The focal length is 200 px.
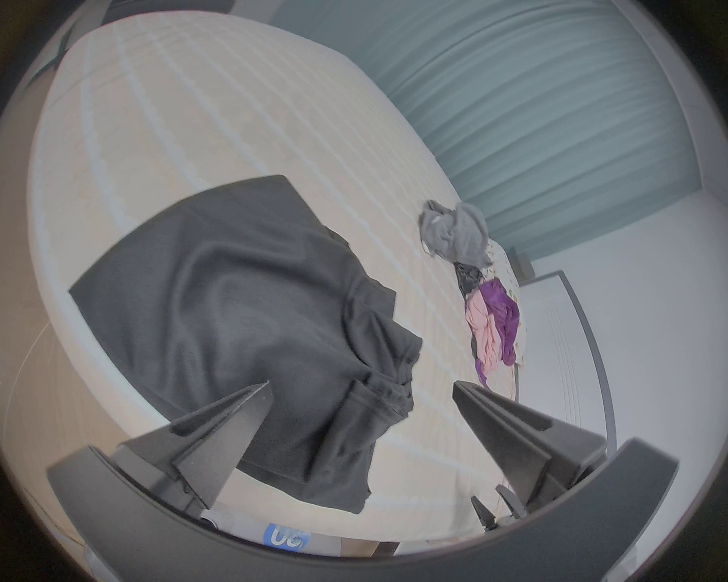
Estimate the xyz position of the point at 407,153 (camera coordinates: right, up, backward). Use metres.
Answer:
(0.155, 0.486, -0.600)

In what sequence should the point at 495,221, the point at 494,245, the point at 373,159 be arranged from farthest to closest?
the point at 495,221
the point at 494,245
the point at 373,159

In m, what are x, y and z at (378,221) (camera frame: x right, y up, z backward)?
(0.025, 0.117, -0.319)

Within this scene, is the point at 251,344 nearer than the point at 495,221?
Yes

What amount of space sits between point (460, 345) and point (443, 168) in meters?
1.41

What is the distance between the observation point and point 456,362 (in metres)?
0.38

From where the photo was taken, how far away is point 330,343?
17.9cm

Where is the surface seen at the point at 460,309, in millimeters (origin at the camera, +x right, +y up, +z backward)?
(244, -47, -466)

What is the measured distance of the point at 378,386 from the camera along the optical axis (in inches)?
7.63

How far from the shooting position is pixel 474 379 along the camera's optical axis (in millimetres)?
426

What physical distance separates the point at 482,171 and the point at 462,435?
1578 millimetres

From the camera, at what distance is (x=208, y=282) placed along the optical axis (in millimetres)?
120

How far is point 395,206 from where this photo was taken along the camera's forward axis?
38.1cm

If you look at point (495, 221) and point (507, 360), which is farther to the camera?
point (495, 221)

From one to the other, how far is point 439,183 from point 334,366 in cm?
89.2

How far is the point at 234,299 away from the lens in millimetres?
132

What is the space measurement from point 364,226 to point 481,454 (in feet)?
2.00

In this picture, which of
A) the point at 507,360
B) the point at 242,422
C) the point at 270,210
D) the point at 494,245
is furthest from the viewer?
the point at 494,245

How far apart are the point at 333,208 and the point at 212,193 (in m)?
0.15

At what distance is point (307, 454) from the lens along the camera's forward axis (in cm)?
12.9

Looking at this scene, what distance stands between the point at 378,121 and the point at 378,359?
713 mm

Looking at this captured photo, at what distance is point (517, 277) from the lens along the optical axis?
1.24 m

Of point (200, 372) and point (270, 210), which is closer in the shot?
point (200, 372)
